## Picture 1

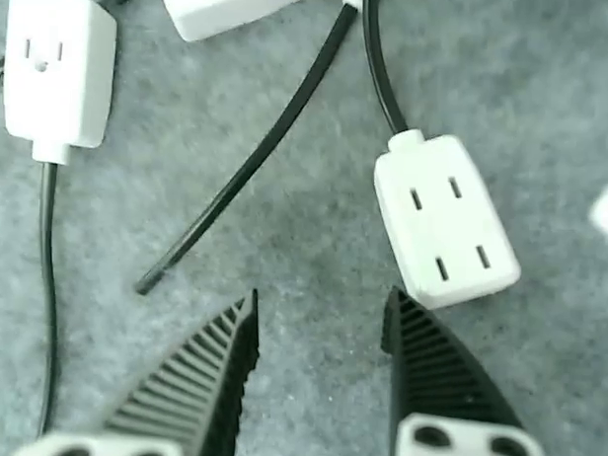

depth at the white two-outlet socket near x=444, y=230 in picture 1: 120 mm
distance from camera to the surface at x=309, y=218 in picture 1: 138 mm
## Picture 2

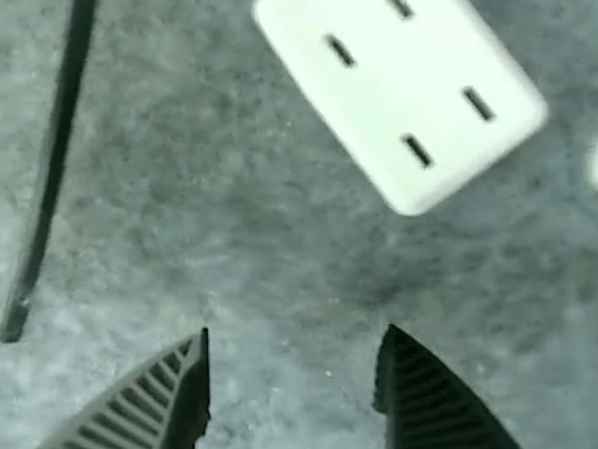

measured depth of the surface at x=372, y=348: 126 mm
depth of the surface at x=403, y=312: 124 mm
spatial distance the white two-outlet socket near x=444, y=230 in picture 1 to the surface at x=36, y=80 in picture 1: 121 mm
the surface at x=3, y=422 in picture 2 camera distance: 131 mm
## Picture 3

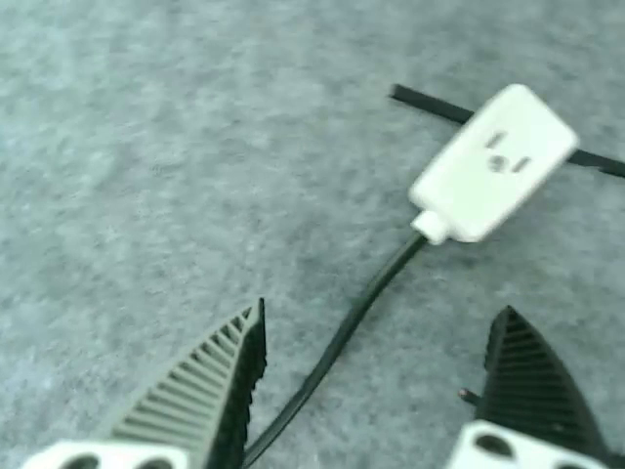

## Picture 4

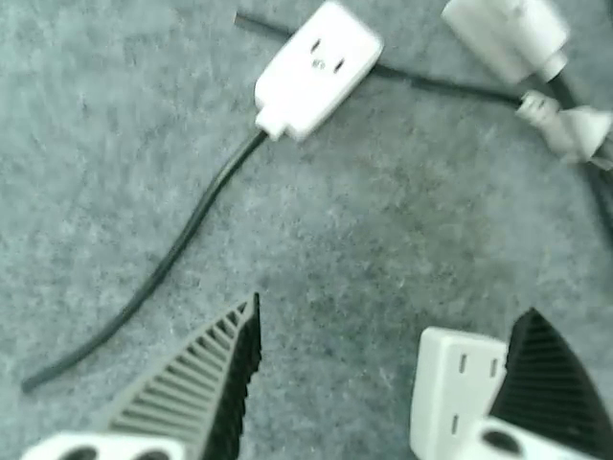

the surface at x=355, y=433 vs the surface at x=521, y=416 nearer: the surface at x=521, y=416
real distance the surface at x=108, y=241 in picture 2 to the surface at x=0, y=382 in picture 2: 43 mm
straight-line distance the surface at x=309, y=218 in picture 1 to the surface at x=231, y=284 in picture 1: 32 mm
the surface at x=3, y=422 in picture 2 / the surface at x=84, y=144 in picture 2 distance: 68 mm
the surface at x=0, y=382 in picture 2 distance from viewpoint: 128 mm
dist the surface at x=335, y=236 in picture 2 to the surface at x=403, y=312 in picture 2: 22 mm
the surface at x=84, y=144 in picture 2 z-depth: 111 mm
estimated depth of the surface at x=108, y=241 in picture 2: 118 mm
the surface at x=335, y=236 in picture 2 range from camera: 118 mm
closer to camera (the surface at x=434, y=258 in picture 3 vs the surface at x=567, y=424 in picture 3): the surface at x=567, y=424 in picture 3
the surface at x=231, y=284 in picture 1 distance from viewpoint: 141 mm
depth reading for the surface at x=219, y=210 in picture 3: 178 mm
